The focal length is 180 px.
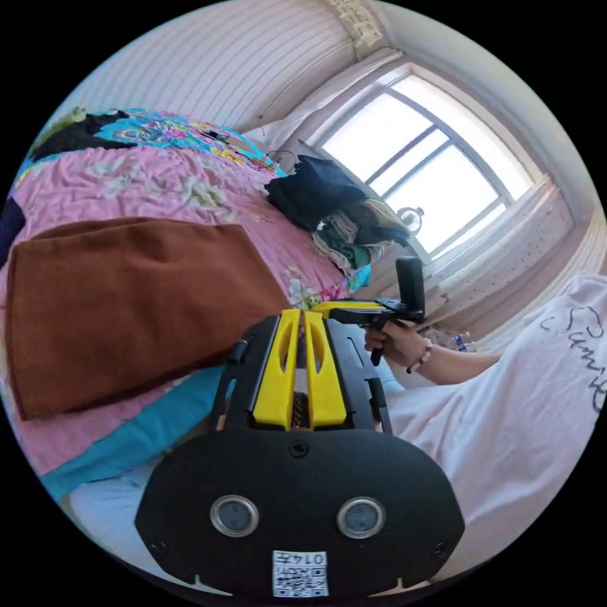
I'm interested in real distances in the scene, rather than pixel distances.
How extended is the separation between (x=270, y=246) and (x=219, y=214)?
18.4 centimetres

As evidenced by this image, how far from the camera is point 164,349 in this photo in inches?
7.21

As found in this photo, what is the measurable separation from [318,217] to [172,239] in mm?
636

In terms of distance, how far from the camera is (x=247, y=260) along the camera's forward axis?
39.5cm

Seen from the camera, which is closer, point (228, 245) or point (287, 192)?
point (228, 245)

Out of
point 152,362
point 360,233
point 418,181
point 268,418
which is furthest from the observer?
point 418,181

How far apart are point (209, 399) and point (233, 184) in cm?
73.2

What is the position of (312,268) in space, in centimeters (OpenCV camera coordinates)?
(2.6, -14.5, 60.9)

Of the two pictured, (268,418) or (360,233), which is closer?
(268,418)

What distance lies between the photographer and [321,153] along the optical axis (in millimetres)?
1647

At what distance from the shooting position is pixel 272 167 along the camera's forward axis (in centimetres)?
107.8

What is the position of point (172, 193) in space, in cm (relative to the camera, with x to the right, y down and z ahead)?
(-37.5, -32.9, 35.4)

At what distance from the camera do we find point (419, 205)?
147.6cm

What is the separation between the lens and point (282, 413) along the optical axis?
6.2cm

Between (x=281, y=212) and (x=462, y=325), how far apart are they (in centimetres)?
180.0

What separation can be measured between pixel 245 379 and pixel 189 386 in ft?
0.797

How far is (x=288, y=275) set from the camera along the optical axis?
1.608 feet

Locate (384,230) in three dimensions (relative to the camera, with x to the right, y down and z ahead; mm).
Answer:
(337, -340, 675)

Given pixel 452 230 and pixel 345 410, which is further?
pixel 452 230

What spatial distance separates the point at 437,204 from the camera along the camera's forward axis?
1.368m

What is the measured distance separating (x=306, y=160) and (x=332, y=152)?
1654mm

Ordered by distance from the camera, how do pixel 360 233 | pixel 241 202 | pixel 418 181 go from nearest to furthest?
pixel 241 202 < pixel 360 233 < pixel 418 181

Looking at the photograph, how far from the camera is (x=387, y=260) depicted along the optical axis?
172.6 cm
